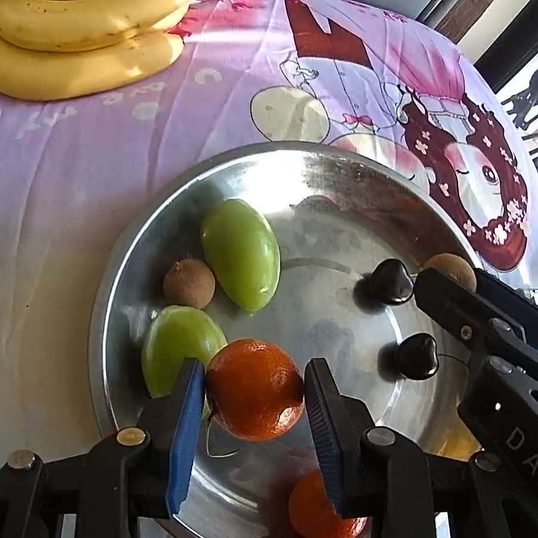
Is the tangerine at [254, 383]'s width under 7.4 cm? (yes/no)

yes

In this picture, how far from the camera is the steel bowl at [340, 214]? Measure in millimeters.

225 mm

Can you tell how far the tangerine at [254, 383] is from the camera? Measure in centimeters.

11.4 cm

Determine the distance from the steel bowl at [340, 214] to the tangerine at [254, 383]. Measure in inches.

5.7 in

